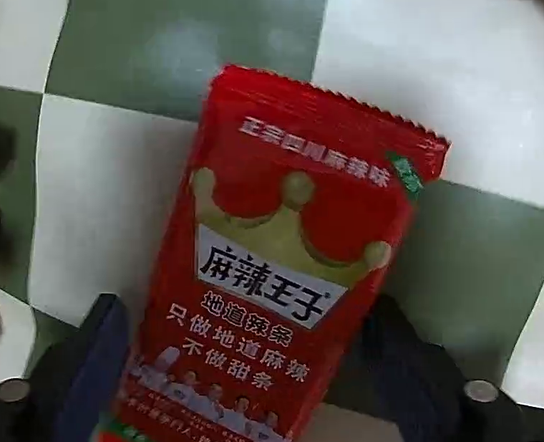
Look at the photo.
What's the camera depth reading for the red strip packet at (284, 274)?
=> I'd say 91 mm.
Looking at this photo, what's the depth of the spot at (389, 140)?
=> Approximately 82 mm.
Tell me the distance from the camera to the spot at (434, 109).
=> About 95 mm.
